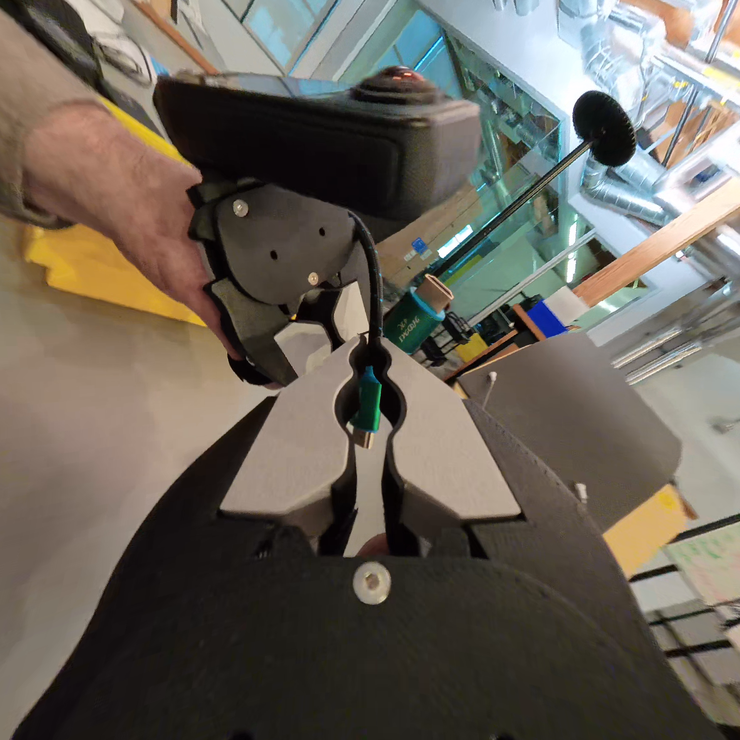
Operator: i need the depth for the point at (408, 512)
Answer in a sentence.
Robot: I'd estimate 3in.
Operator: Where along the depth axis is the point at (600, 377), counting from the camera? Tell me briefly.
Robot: Maybe 24in.
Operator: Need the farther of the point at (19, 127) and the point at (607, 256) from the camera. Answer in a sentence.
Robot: I'd go with the point at (607, 256).
